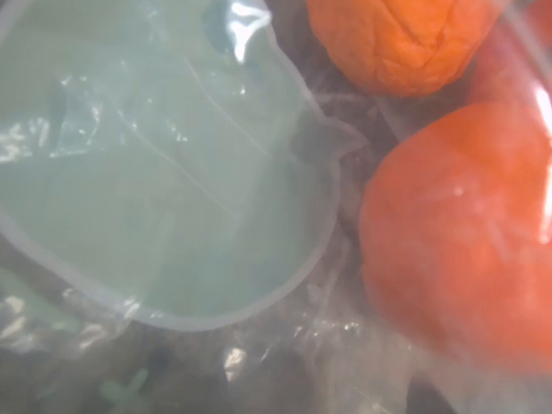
Rotating the image by a half turn, which half holds the bright orange @ [400, 9], right or left?
Answer: left
If the camera pans steadily, which direction, left or right, makes the bright orange @ [400, 9] drop out of view soonest?
Answer: left
